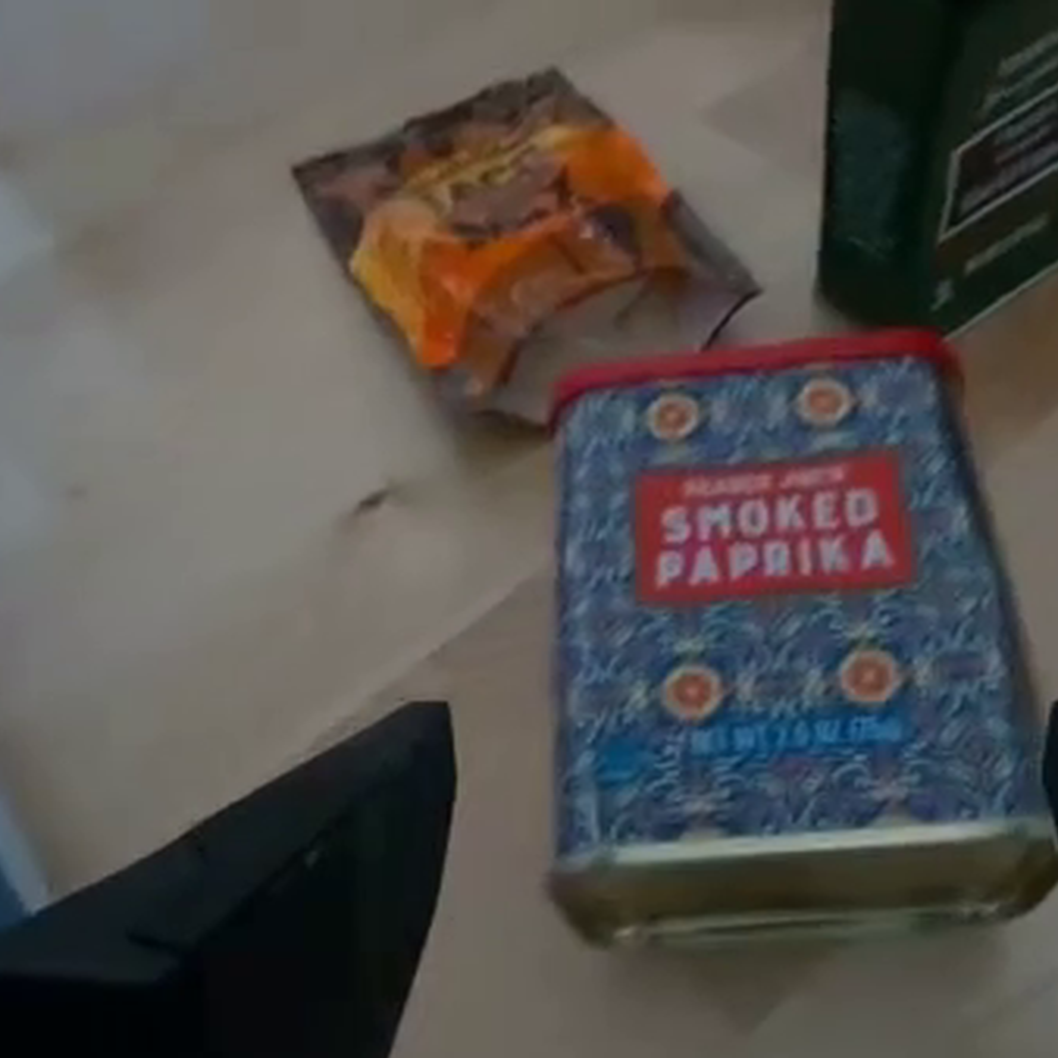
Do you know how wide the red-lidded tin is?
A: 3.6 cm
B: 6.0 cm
B
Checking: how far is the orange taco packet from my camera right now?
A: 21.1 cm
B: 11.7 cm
A
